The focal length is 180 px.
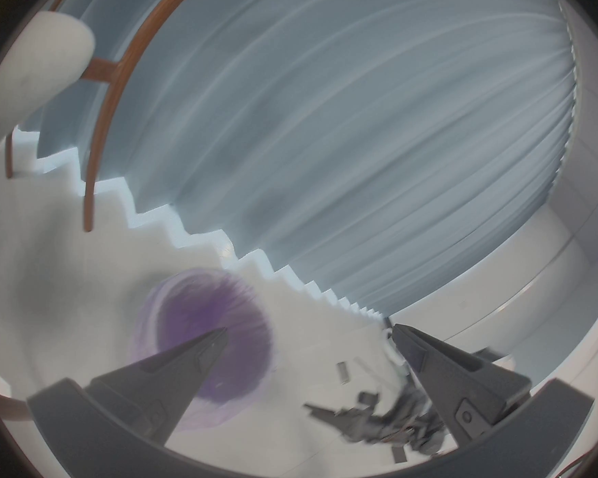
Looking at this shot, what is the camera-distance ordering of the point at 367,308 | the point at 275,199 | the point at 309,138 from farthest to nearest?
the point at 367,308
the point at 275,199
the point at 309,138

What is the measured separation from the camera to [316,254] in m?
0.837

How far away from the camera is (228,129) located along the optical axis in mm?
403

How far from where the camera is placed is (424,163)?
1.682 feet

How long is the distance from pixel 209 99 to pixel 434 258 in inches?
56.43

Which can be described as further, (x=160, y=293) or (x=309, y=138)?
(x=309, y=138)

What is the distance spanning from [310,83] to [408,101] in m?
0.292

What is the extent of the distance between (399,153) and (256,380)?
2.401 feet

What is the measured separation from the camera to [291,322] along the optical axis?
741 millimetres

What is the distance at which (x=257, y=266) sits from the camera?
0.794 metres

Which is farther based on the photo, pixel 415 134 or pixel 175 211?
pixel 175 211

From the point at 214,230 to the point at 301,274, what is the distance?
1.577 ft

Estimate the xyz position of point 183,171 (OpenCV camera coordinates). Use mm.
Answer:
(-329, -192, 436)

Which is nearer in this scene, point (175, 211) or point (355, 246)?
point (175, 211)

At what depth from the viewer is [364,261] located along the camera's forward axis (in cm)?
90.3

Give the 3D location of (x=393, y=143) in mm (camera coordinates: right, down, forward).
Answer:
(257, -264, 412)

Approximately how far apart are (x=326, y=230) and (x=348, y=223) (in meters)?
0.089

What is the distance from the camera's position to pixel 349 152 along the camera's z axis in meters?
0.464

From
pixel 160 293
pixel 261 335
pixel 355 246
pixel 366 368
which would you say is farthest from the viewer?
pixel 366 368

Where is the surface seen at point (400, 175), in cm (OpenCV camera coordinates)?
(36.0, -22.7, 55.2)

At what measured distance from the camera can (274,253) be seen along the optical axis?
78.4 centimetres

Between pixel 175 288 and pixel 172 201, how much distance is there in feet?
1.386

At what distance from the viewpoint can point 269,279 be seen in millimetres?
803
